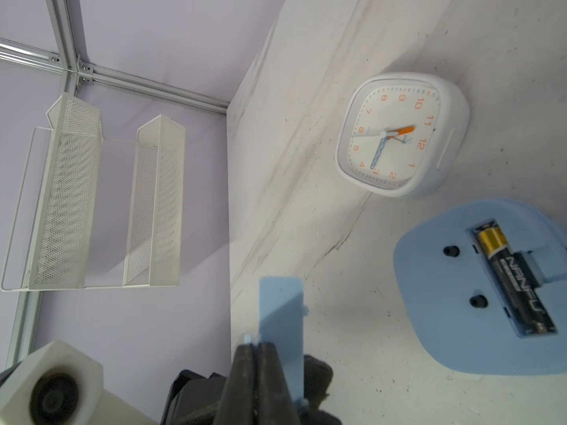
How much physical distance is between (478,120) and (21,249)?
0.711 metres

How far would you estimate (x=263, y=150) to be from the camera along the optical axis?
0.520 m

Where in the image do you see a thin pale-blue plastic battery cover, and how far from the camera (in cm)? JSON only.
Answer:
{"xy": [279, 307], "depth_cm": 10.0}

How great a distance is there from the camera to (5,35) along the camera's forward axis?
1.656 ft

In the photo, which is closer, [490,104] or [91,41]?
[490,104]

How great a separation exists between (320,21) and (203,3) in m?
0.266

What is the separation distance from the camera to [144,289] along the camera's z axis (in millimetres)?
568

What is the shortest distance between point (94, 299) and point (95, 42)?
0.527m

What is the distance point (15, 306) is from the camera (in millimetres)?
449

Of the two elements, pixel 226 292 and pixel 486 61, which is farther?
pixel 226 292

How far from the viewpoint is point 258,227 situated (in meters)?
0.517

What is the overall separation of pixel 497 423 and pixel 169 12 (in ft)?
2.294

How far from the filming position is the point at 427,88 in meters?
0.216

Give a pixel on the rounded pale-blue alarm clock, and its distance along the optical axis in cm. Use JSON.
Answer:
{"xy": [453, 315], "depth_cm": 18.2}

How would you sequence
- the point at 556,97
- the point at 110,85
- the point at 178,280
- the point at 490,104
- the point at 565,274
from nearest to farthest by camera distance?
the point at 565,274 → the point at 556,97 → the point at 490,104 → the point at 178,280 → the point at 110,85

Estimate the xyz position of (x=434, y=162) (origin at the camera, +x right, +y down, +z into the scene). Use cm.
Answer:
(10.8, -3.5, 20.7)

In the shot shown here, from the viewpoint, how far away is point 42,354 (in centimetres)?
10.4

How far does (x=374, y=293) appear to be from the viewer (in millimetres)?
281

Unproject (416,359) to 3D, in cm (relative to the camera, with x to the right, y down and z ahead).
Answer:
(11.0, 11.5, 24.1)
